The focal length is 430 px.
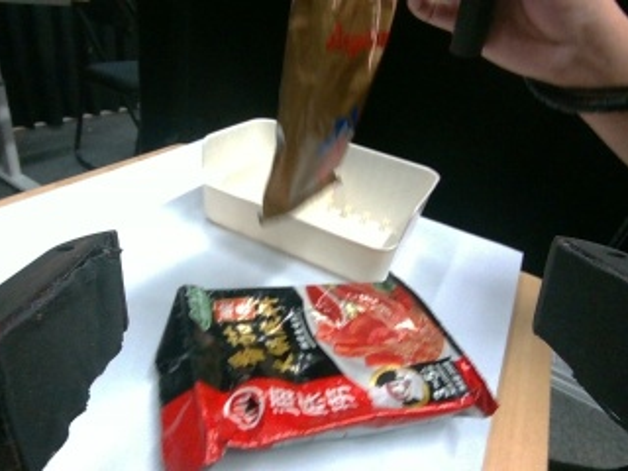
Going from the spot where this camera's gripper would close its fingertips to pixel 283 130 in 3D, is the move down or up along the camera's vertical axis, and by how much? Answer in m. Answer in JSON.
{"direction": "up", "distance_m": 0.065}

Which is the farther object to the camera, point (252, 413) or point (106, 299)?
point (252, 413)

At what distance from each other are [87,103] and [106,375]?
2516 millimetres

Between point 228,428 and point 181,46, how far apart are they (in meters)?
1.432

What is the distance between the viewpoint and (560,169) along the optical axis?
33.43 inches

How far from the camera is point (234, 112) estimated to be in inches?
56.72

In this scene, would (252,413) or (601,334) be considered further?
(252,413)

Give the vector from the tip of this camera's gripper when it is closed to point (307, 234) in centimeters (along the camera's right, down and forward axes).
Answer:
(-1.1, -0.9, 30.5)

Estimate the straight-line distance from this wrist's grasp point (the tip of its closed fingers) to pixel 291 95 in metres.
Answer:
0.134

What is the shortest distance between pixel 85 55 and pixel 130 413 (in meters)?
2.506

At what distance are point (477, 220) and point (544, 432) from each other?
69.7cm

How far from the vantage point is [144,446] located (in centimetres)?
24.9

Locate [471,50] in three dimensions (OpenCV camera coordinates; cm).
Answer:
(11.6, -13.7, 32.0)

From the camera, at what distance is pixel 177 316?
309 mm

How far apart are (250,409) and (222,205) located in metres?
0.245

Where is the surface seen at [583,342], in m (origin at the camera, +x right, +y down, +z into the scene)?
(0.050, 0.020, 0.082)

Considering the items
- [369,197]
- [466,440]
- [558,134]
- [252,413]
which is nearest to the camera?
[252,413]

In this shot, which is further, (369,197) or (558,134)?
(558,134)

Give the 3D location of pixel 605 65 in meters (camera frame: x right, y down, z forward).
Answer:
(0.192, -0.112, 0.291)

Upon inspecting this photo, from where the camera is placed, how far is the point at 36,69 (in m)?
2.053

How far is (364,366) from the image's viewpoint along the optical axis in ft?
0.996

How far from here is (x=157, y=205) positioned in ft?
1.610

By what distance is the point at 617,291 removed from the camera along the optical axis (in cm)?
7.5

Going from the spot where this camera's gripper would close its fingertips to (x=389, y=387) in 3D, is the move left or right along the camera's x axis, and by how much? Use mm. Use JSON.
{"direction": "right", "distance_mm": 47}

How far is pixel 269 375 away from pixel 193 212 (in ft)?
0.868

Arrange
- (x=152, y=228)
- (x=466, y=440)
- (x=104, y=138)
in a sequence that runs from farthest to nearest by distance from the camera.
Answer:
1. (x=104, y=138)
2. (x=152, y=228)
3. (x=466, y=440)

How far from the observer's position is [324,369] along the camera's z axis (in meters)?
0.299
